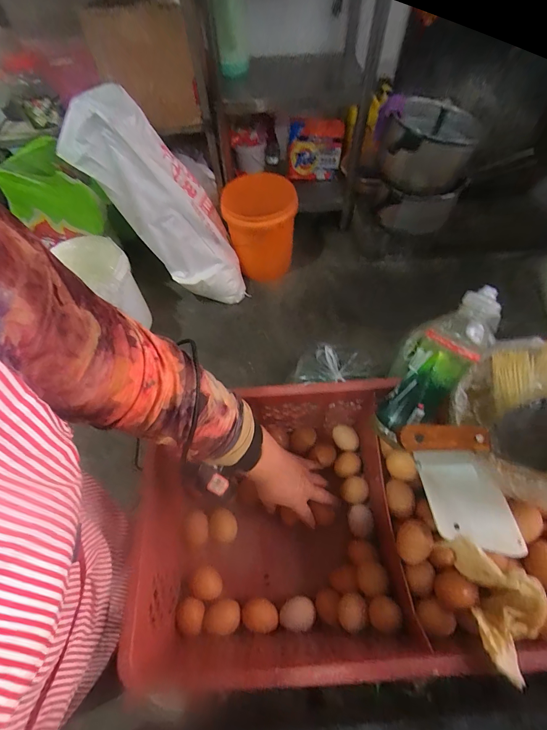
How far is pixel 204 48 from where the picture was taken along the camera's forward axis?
995mm

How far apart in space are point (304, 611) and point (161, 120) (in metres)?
1.373

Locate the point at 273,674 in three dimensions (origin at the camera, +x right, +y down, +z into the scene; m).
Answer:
(0.000, 0.310, 0.335)

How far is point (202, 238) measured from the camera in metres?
1.279

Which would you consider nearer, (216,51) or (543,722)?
(543,722)

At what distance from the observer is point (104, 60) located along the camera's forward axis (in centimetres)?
99.6

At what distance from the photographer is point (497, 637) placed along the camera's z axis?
1.096 ft

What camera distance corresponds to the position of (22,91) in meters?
1.054

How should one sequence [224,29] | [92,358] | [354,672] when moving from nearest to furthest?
[92,358] < [354,672] < [224,29]

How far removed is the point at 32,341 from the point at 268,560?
1.612 ft

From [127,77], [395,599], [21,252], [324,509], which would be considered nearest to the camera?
[21,252]

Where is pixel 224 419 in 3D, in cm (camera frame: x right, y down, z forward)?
(-5.4, 6.0, 36.3)

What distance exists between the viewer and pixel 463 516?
40.8 centimetres

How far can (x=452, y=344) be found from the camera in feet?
1.318

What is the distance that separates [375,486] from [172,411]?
37.1 centimetres

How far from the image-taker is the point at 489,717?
0.907ft

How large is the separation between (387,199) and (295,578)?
1466mm

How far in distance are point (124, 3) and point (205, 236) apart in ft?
2.061

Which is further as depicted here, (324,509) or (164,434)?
(324,509)

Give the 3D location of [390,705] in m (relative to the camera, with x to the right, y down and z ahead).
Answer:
(0.106, 0.307, 0.302)

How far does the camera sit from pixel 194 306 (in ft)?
4.811

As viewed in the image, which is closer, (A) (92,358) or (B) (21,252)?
(B) (21,252)

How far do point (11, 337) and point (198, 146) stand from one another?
1.567 m
